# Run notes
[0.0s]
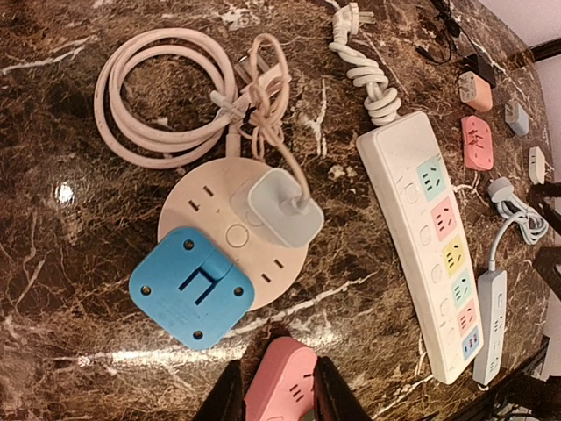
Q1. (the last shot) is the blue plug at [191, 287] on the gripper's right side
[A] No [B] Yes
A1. [A] No

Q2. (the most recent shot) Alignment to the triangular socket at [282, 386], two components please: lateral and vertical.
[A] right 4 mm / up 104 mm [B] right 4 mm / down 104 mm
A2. [B] right 4 mm / down 104 mm

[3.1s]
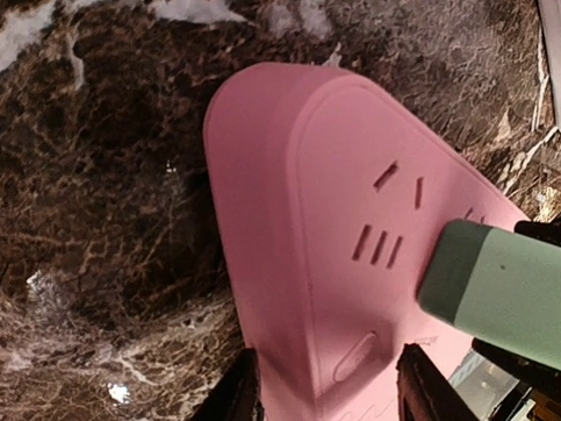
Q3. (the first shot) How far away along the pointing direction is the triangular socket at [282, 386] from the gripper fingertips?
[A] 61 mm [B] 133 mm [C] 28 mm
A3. [A] 61 mm

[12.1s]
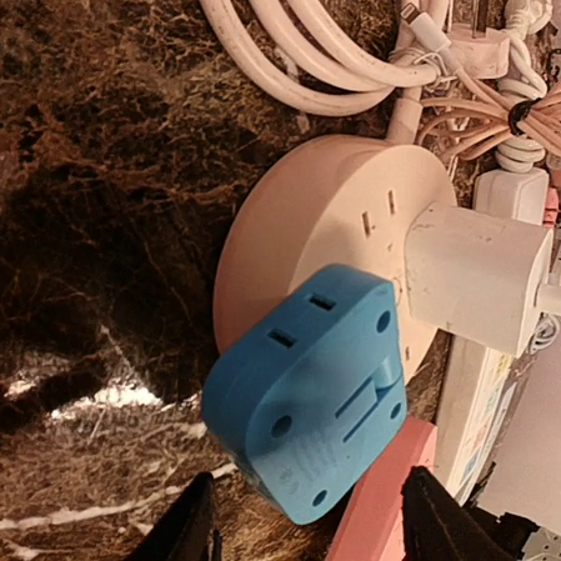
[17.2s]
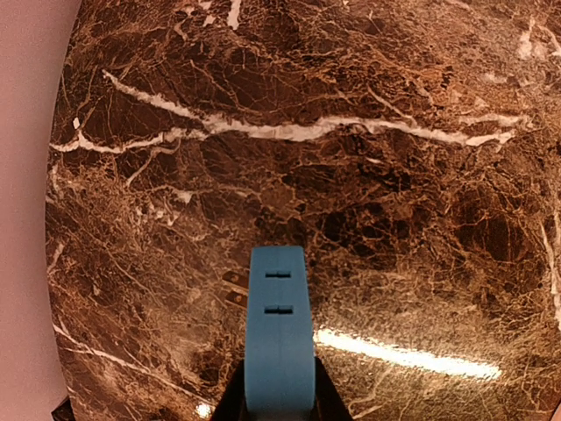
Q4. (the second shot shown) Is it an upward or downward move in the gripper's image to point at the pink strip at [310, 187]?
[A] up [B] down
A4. [A] up

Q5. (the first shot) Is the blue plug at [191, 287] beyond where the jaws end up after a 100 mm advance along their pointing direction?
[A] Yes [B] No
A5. [B] No

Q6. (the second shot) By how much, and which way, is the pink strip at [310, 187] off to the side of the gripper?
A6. left 4 mm

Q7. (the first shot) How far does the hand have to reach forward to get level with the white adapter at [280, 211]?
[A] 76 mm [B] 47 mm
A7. [A] 76 mm

